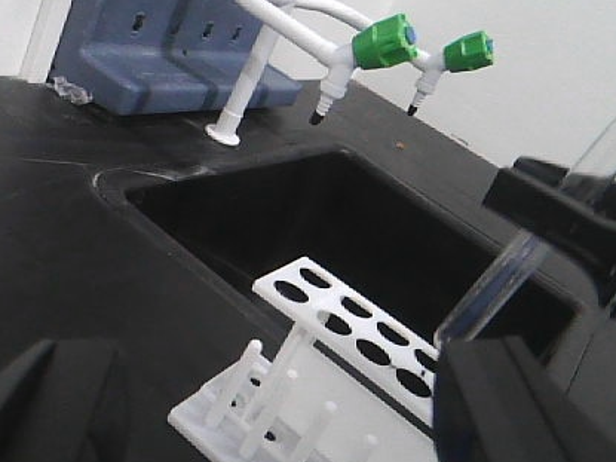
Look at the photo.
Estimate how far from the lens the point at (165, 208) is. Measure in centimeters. It's roughly 70.2 cm from the lens.
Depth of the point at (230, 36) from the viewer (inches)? 39.9 in or so.
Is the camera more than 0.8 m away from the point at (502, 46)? yes
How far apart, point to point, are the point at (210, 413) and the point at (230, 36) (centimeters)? 68.1 cm or so.
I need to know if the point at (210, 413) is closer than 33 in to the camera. yes
